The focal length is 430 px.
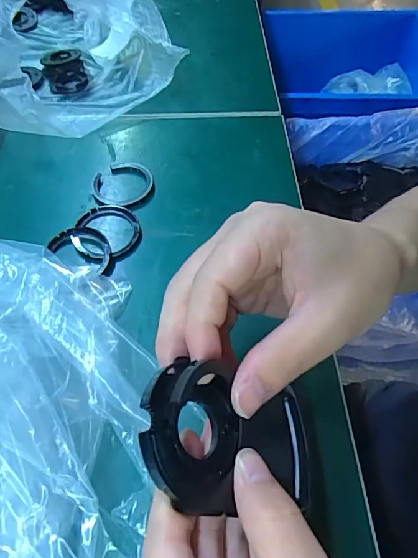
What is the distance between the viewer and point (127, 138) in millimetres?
381

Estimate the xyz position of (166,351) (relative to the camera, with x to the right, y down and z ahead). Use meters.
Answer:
(-0.018, 0.030, 0.183)

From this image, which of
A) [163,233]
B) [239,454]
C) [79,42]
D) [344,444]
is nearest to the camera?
[239,454]

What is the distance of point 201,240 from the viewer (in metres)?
0.32

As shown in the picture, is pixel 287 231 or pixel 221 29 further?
pixel 221 29

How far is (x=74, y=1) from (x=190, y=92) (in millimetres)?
149

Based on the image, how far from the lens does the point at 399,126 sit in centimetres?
87.5

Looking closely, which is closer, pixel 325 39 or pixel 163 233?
pixel 163 233

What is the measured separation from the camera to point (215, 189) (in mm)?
347

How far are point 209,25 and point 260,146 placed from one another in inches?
8.78

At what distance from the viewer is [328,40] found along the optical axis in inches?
44.52

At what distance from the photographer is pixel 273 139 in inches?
15.21

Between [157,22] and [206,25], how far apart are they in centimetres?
10.8

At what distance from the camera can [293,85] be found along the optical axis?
48.89 inches

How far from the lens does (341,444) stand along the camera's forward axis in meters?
0.24

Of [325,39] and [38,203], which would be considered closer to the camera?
[38,203]

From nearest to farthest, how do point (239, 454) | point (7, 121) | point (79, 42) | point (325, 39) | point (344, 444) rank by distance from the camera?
1. point (239, 454)
2. point (344, 444)
3. point (7, 121)
4. point (79, 42)
5. point (325, 39)

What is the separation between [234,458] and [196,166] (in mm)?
257

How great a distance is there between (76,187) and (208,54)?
23.4 centimetres

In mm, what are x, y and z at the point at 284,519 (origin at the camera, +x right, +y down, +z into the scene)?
(26, 82, 153)

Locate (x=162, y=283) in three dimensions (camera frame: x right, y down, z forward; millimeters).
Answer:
(-33, 2, 299)

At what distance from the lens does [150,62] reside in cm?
42.3

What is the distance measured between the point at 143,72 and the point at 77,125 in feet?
0.32
